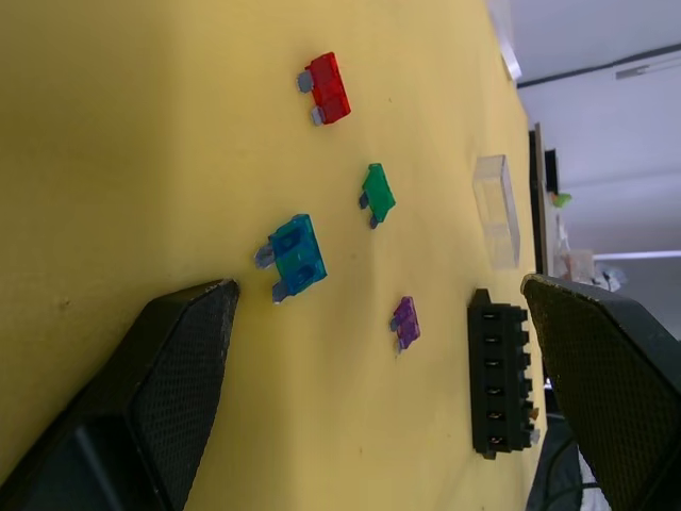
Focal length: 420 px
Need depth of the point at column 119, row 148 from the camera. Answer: 74 mm
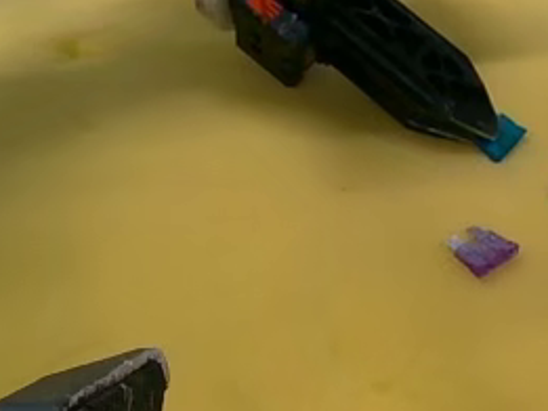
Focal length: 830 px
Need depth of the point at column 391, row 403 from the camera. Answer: 221 mm
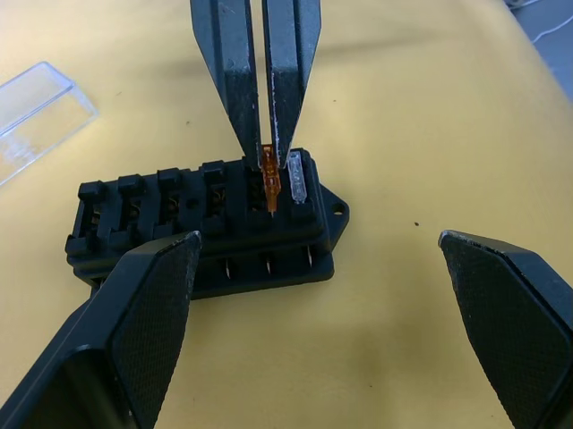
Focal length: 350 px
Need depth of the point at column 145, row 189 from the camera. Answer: 130 mm
